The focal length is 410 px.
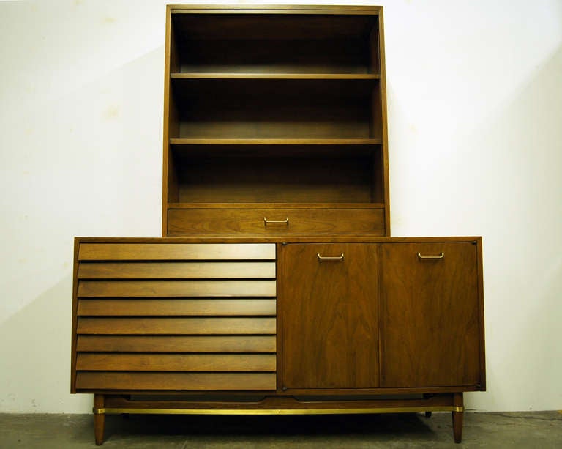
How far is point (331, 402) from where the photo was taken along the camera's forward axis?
62.8 inches

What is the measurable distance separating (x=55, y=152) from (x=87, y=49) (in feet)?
1.85

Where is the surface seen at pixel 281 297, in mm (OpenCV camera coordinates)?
(1, 276, 1576)

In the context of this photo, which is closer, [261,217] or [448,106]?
[261,217]

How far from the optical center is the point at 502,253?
81.8 inches

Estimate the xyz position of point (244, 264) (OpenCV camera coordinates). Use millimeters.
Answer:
(-142, 152, 1591)

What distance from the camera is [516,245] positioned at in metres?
2.08

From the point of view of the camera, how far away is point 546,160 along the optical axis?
2115 millimetres

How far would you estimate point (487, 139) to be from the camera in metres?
2.13

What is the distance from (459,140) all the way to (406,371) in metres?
1.23

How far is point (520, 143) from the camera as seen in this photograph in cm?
212

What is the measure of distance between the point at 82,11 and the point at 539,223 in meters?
2.60

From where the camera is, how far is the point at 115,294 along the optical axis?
1.56m

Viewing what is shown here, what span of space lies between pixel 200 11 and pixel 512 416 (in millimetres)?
2350

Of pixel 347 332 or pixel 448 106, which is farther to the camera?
pixel 448 106

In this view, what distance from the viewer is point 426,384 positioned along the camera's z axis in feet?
5.15

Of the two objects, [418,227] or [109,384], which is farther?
[418,227]

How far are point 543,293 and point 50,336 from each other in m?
2.46

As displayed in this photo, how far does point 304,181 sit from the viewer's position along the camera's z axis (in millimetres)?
2043

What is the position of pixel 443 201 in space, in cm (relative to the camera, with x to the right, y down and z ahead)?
(83, -12, 211)

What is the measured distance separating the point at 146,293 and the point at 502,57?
210cm
